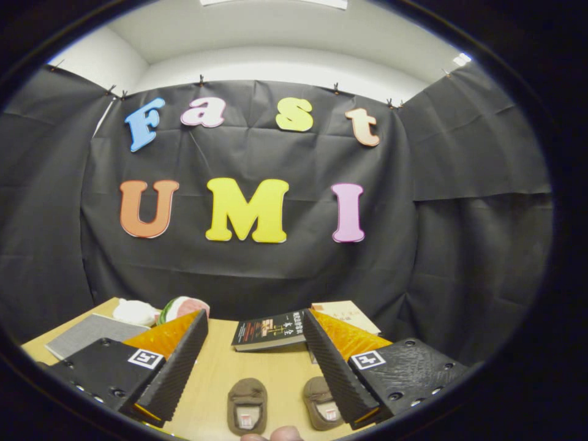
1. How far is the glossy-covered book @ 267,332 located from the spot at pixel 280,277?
About 32.9 cm
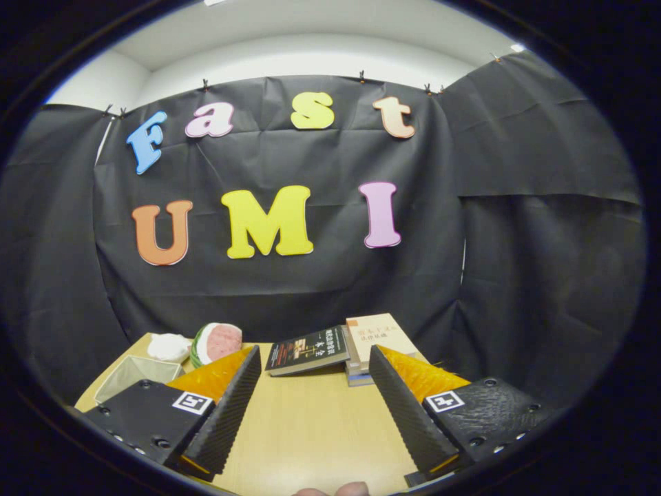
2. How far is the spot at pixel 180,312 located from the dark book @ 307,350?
About 65.1 cm
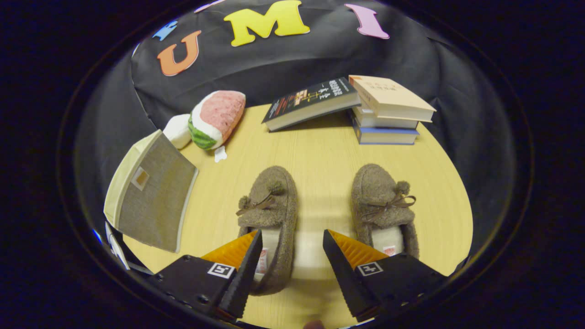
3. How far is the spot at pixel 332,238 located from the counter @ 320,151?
About 23.9 cm
